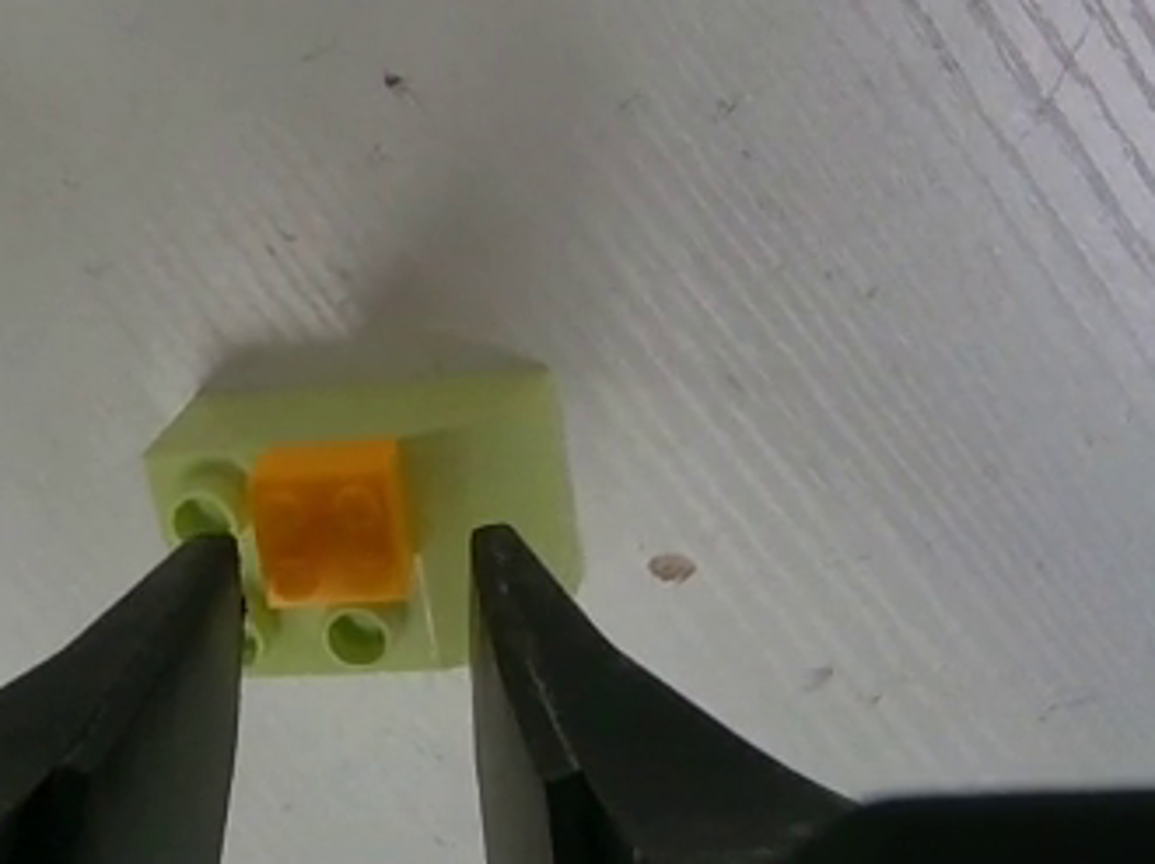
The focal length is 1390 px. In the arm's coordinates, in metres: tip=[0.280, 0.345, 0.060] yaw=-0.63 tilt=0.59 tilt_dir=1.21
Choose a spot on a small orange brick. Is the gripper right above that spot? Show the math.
Small orange brick: pixel (330, 508)
Where the gripper would land: (358, 550)
Offset right in the picture ≈ -0.003 m
Offset up in the picture ≈ 0.004 m
Picture right, in the arm's axes = (cos(yaw), sin(yaw)) = (cos(-0.63), sin(-0.63)) = (0.808, -0.589)
Picture up, in the arm's axes = (-sin(yaw), cos(yaw)) = (0.589, 0.808)
Move = offset right · picture right + offset up · picture up = -0.003 · (0.808, -0.589) + 0.004 · (0.589, 0.808) = (0.000, 0.005) m
Target = tip + move = (0.280, 0.345) + (0.000, 0.005) = (0.280, 0.350) m
Distance to move = √(0.000² + 0.005²) = 0.005 m
Lined up (within 0.02 m)? 0.005 < 0.02, so yes
